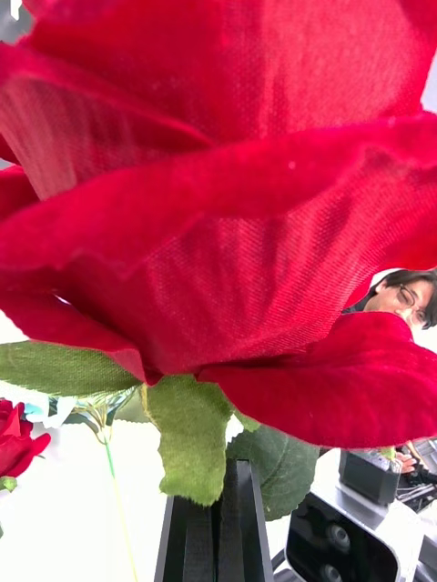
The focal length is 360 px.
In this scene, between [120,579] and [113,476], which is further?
[113,476]

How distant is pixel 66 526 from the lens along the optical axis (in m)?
0.325

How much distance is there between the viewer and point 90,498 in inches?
14.17

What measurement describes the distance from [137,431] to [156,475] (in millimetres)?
59

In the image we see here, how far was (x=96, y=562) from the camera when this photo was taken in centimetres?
32.6

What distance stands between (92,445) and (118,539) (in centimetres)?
9.8

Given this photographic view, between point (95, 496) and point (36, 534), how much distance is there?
6.9 centimetres

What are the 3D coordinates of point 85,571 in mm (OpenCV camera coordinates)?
(-117, 250, 314)

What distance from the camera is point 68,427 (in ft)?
1.279

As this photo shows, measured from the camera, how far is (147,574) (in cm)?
35.9

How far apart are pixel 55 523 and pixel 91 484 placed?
0.054 m

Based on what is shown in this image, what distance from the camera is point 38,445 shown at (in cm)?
28.2

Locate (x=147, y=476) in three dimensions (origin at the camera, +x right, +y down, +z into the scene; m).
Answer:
(-0.084, 0.228, 0.436)

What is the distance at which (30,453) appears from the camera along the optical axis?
0.273 m

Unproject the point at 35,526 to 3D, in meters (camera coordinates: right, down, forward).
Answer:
(-0.156, 0.204, 0.305)

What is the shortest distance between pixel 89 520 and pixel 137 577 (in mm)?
75

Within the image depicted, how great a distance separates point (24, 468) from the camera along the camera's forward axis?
265 millimetres

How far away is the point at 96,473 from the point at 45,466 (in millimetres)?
60

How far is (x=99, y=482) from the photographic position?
380 millimetres
